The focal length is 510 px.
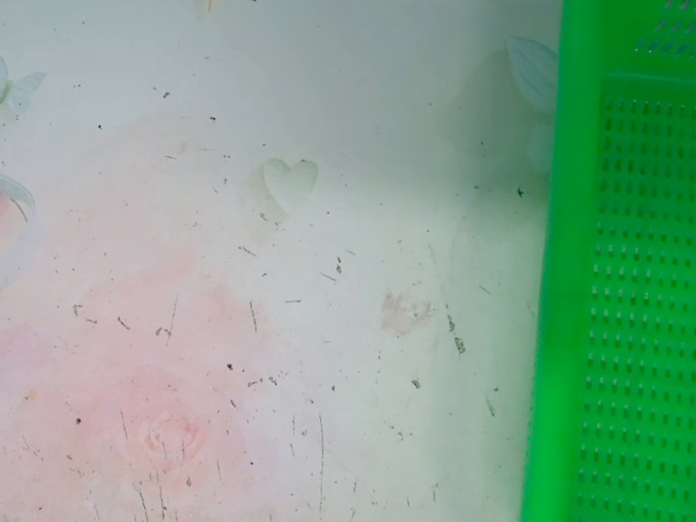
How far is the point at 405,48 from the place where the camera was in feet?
1.117

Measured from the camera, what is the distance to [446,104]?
33.3 centimetres

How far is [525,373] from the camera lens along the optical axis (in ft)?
0.973

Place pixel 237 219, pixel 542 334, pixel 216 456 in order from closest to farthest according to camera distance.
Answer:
pixel 542 334, pixel 216 456, pixel 237 219

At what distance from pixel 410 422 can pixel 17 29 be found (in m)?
0.343

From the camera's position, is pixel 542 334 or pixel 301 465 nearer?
pixel 542 334

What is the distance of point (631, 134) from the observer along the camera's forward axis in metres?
0.332

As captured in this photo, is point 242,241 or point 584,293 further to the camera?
point 242,241

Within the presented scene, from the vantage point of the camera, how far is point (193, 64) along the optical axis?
0.329m

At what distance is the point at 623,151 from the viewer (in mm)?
329

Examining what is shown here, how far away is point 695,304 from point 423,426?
162 mm

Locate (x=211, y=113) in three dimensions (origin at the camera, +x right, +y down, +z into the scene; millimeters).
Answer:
(-87, -84, 322)

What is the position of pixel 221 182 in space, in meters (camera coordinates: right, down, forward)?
(-0.079, -0.044, 0.312)

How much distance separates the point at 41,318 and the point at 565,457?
28.2 centimetres

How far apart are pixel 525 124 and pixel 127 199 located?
0.798 feet

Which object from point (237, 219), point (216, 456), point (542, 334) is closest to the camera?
point (542, 334)

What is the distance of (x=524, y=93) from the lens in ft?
1.109

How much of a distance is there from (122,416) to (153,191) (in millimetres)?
129

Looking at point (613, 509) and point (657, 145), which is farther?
point (657, 145)

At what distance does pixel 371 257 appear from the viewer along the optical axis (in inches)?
12.07

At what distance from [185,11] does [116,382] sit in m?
0.226

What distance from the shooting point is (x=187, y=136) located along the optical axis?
1.041 ft

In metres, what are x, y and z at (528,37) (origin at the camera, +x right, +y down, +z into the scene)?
(0.105, -0.123, 0.347)
